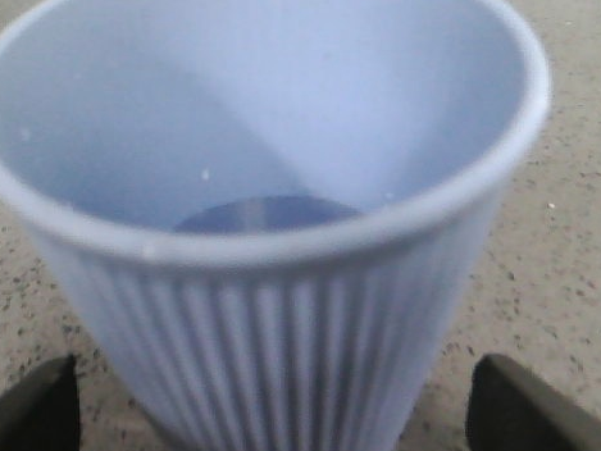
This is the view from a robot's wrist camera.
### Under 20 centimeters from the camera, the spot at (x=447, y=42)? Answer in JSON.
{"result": true}

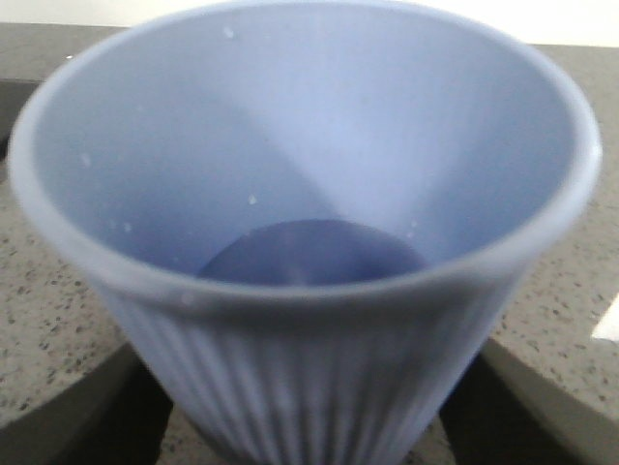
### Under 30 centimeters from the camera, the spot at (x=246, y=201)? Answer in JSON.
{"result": true}

